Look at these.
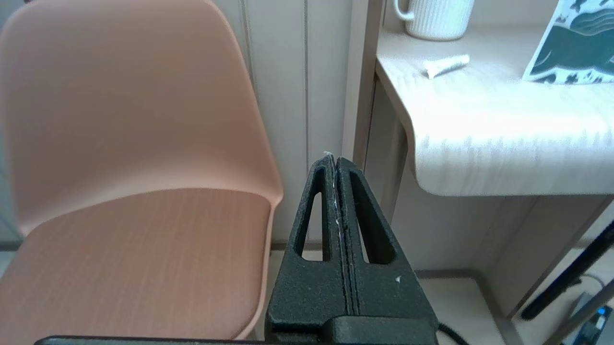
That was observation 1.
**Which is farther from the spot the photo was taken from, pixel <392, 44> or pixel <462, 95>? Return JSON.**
{"value": "pixel <392, 44>"}

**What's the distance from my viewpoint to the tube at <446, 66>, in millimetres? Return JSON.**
{"value_mm": 375}

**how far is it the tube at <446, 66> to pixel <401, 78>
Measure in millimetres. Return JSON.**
{"value_mm": 60}

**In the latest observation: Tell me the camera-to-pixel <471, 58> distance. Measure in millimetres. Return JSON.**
{"value_mm": 411}

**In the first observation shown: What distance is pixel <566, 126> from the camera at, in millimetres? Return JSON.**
{"value_mm": 289}

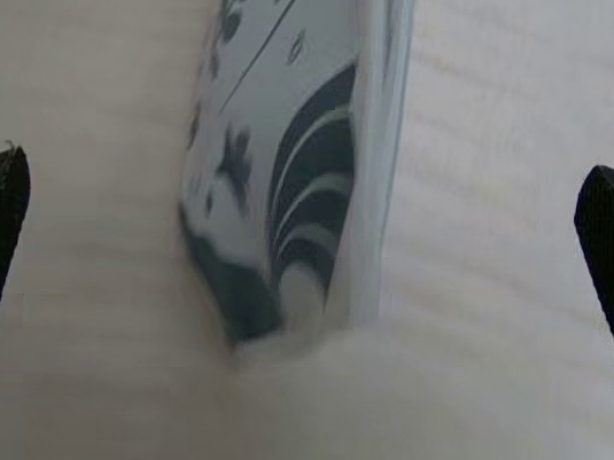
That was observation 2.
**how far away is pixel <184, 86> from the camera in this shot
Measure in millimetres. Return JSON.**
{"value_mm": 192}

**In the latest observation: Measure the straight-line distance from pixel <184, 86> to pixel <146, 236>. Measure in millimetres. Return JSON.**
{"value_mm": 42}

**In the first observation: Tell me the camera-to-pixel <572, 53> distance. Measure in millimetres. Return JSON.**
{"value_mm": 328}

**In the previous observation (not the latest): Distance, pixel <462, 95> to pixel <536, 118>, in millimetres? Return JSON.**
{"value_mm": 71}

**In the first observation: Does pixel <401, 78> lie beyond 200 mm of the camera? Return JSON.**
{"value": true}

